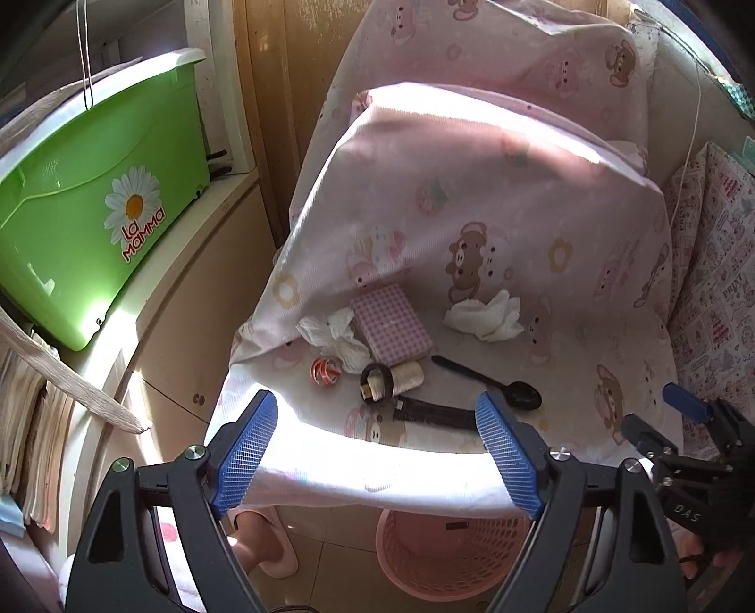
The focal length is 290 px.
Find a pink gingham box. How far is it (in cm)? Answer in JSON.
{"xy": [394, 333], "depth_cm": 25.8}
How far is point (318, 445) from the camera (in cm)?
22.5
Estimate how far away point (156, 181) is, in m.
0.299
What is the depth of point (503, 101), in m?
0.219
